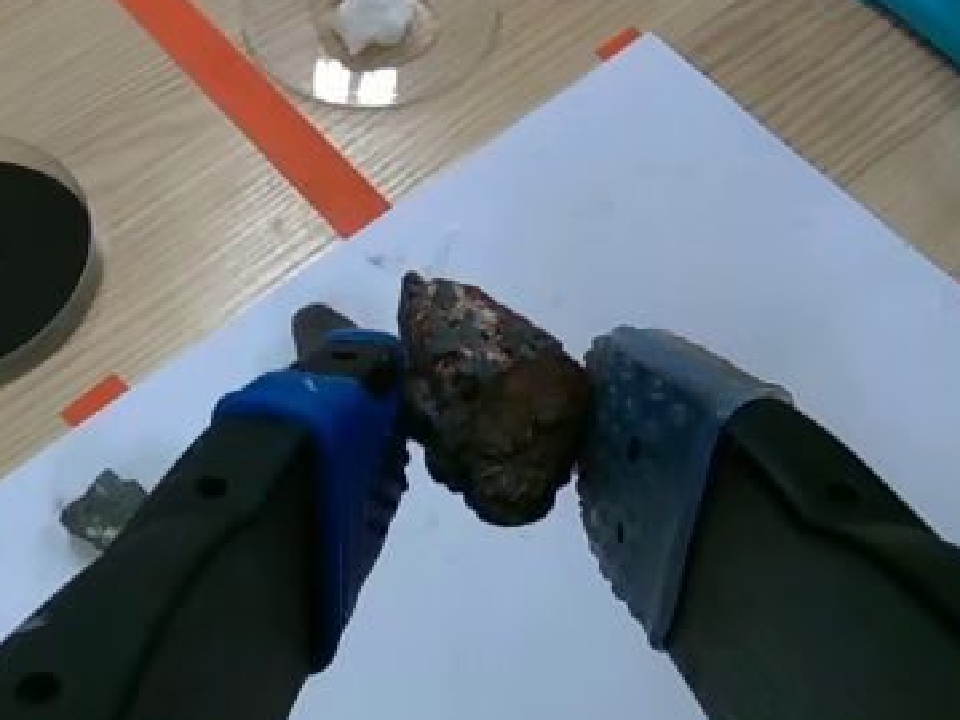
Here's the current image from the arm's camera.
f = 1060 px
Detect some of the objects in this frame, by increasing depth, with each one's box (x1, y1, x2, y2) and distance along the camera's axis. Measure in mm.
- gray rock: [59, 468, 147, 551]; 278 mm
- gray rock: [291, 302, 356, 359]; 305 mm

